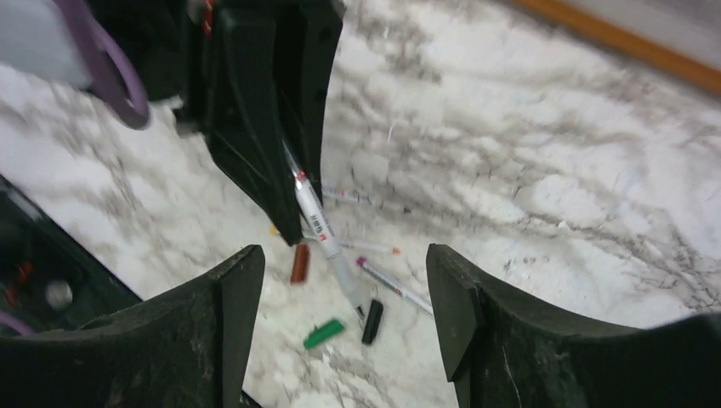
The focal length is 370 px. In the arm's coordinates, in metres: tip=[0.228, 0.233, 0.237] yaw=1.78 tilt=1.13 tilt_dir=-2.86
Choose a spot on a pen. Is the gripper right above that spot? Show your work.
Pen: at (388, 282)
Spot straight below the gripper: (389, 280)
Gap right in the image ≈ -0.002 m
Gap up in the image ≈ -0.003 m
Image right, in the arm's axes = (cos(yaw), sin(yaw)) = (cos(1.78), sin(1.78)) = (-0.208, 0.978)
Image up, in the arm's axes = (-sin(yaw), cos(yaw)) = (-0.978, -0.208)
Move = gap right · image right + gap up · image up = -0.002 · (-0.208, 0.978) + (-0.003) · (-0.978, -0.208) = (0.003, -0.001) m
New position = tip + move = (0.228, 0.233) + (0.003, -0.001) = (0.231, 0.232) m
Distance to move = √(0.003² + (-0.001)²) = 0.003 m
Lined up (within 0.02 m)? 0.003 < 0.02, so yes
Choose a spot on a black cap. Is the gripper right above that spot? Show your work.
Black cap: at (377, 306)
Spot straight below the gripper: (389, 280)
Gap right in the image ≈ -0.013 m
Gap up in the image ≈ -0.025 m
Image right, in the arm's axes = (cos(yaw), sin(yaw)) = (cos(1.78), sin(1.78)) = (-0.208, 0.978)
Image up, in the arm's axes = (-sin(yaw), cos(yaw)) = (-0.978, -0.208)
Move = gap right · image right + gap up · image up = -0.013 · (-0.208, 0.978) + (-0.025) · (-0.978, -0.208) = (0.027, -0.008) m
New position = tip + move = (0.228, 0.233) + (0.027, -0.008) = (0.255, 0.225) m
Distance to move = √(0.027² + (-0.008)²) = 0.028 m
Lined up (within 0.02 m)? 0.028 ≥ 0.02, so no
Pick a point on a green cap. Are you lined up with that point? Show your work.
Green cap: at (324, 331)
Spot straight below the gripper: (389, 280)
Gap right in the image ≈ -0.065 m
Gap up in the image ≈ -0.048 m
Image right, in the arm's axes = (cos(yaw), sin(yaw)) = (cos(1.78), sin(1.78)) = (-0.208, 0.978)
Image up, in the arm's axes = (-sin(yaw), cos(yaw)) = (-0.978, -0.208)
Move = gap right · image right + gap up · image up = -0.065 · (-0.208, 0.978) + (-0.048) · (-0.978, -0.208) = (0.060, -0.054) m
New position = tip + move = (0.228, 0.233) + (0.060, -0.054) = (0.288, 0.179) m
Distance to move = √(0.060² + (-0.054)²) = 0.081 m
Lined up (within 0.02 m)? 0.081 ≥ 0.02, so no
